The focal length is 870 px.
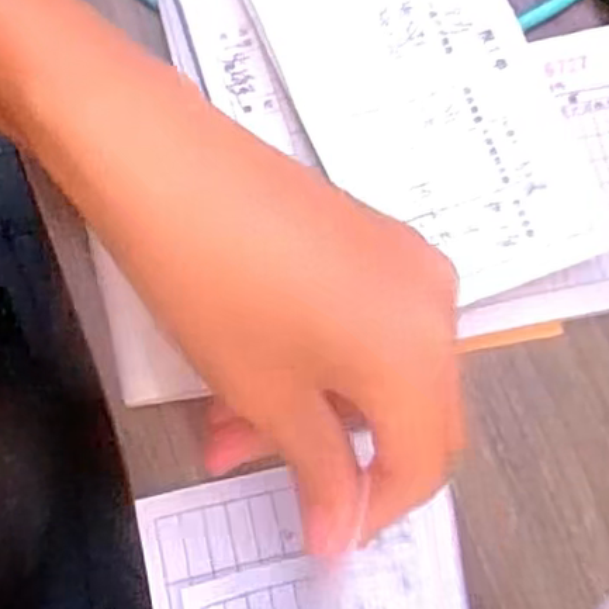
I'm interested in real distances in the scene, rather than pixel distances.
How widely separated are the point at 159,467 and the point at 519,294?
0.411ft

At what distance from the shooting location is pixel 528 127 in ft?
0.938

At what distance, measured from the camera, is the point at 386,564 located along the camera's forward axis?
259mm

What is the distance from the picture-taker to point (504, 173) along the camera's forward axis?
0.923 feet

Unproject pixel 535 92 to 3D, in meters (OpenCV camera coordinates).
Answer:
(0.077, -0.071, 0.292)

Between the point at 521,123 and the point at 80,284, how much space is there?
15.3 centimetres

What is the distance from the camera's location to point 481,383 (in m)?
0.280

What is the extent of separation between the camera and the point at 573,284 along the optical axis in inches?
11.21

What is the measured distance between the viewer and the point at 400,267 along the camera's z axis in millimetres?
193

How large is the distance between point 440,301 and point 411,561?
104 mm

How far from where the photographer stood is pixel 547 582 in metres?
0.273

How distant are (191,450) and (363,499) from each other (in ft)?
0.241

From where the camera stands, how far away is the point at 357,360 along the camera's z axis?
186mm

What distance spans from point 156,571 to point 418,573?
7.7 cm

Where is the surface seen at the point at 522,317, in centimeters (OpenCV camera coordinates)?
(6.9, 0.4, 28.2)

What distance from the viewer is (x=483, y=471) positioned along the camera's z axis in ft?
0.910

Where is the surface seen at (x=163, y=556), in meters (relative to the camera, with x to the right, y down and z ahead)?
(-0.042, 0.075, 0.259)

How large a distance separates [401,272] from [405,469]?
4.7 centimetres
